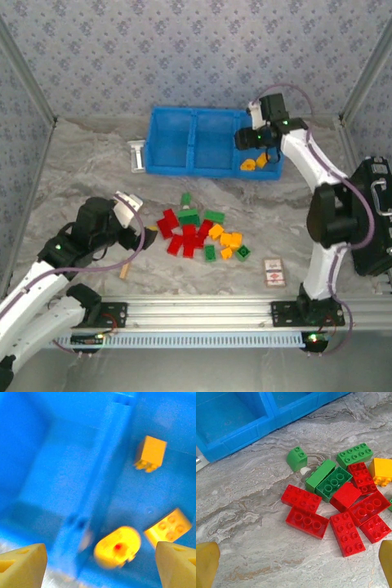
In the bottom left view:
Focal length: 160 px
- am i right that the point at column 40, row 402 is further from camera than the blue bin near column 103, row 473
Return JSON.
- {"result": true}
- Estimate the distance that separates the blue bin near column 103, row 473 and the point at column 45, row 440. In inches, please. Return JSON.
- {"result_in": 7}
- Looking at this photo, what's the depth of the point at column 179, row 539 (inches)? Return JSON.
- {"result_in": 9}
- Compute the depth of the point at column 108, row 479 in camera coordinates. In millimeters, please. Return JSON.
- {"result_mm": 176}
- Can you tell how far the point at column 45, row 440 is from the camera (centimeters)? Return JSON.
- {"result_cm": 29}
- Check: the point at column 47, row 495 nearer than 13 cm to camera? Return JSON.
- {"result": false}
